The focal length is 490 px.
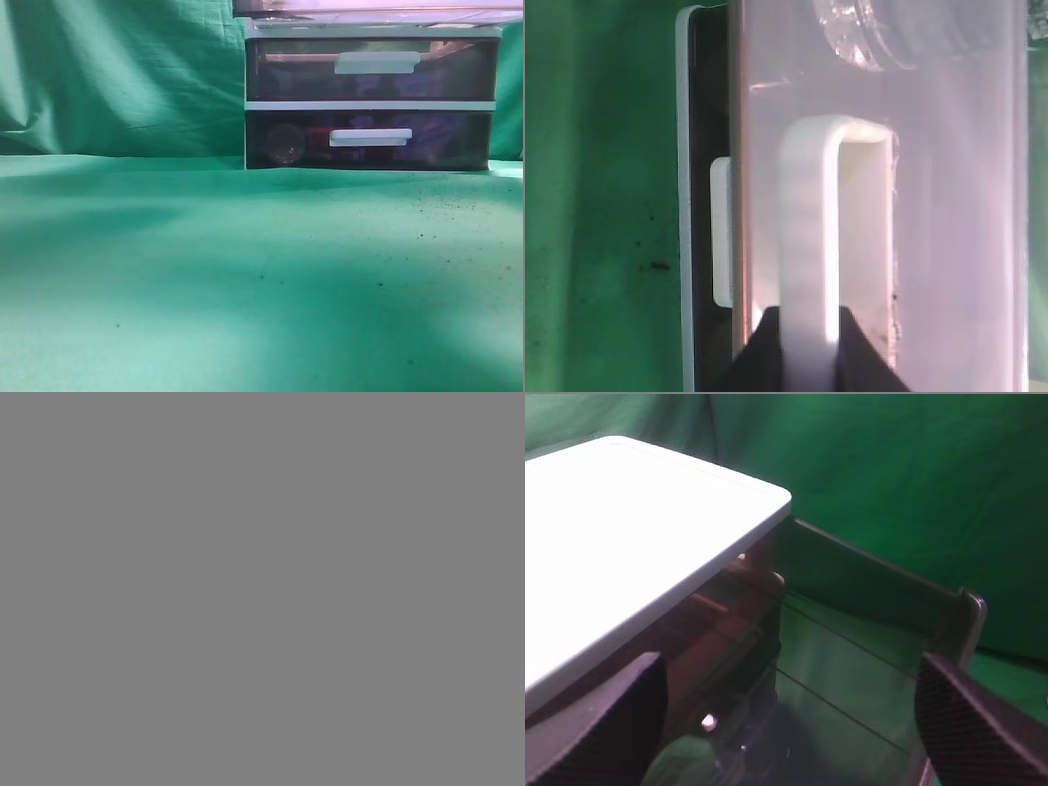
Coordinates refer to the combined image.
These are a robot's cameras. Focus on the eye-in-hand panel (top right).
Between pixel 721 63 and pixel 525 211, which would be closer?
pixel 525 211

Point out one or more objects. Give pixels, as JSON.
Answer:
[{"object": "clear water bottle", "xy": [904, 21]}]

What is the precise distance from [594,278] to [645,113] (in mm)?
108

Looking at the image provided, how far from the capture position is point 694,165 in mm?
359

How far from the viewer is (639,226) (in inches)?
12.40

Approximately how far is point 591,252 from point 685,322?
3.80 inches

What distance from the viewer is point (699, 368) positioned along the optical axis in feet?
1.177

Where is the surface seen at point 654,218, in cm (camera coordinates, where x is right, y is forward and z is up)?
(-8.6, 32.6, -1.5)

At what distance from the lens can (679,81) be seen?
35.3cm

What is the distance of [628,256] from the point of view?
1.008 ft

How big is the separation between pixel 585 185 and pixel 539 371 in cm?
9.8

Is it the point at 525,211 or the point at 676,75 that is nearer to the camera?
the point at 525,211

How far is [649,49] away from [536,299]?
0.557 feet

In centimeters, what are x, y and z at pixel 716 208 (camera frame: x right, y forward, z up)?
(-4.5, 31.7, -0.8)

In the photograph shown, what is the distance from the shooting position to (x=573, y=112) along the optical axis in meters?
0.278

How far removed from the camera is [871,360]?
0.090 m

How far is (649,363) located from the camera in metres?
0.321

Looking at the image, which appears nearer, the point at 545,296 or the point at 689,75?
the point at 545,296
